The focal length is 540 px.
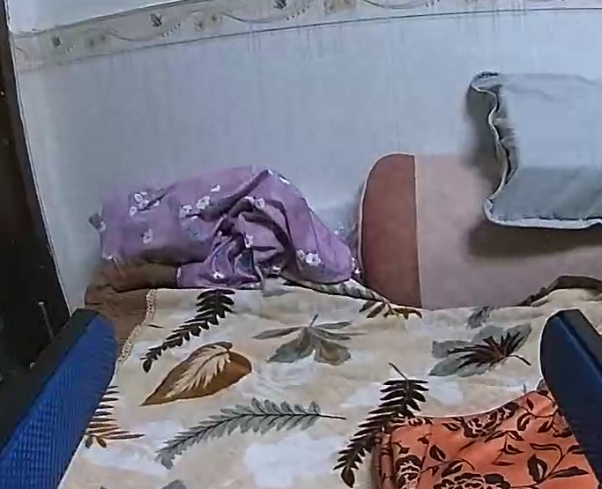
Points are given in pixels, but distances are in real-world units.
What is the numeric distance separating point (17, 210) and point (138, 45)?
1.726ft

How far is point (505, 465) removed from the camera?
20.34 inches

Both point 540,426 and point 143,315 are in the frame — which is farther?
point 143,315

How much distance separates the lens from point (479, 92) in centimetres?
107.7

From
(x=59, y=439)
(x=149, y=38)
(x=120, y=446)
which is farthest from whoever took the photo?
(x=149, y=38)

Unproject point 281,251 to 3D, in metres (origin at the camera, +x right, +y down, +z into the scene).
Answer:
(-0.034, 0.013, 0.950)

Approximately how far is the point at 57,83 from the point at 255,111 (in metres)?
0.551

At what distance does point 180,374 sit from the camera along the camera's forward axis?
0.801 meters

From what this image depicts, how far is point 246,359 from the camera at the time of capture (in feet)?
2.686

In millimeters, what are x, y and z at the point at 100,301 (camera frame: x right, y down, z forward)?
(-380, 117, 976)

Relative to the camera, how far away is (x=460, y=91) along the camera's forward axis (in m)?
1.091

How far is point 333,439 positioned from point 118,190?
3.077ft

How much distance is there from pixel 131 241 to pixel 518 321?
27.75 inches

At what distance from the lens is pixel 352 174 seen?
3.952 ft

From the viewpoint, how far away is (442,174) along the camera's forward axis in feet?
3.363

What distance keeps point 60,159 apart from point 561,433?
1319 mm

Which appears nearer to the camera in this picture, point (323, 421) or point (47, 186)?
point (323, 421)

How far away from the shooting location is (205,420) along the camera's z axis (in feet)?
2.335

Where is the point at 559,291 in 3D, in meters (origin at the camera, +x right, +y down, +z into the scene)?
(0.446, 0.093, 0.865)

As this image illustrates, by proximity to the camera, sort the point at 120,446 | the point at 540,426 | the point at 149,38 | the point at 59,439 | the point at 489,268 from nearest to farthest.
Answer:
the point at 59,439 < the point at 540,426 < the point at 120,446 < the point at 489,268 < the point at 149,38

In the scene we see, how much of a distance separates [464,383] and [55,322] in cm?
111.7

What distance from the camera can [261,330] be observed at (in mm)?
890

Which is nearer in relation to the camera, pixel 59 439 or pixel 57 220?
pixel 59 439
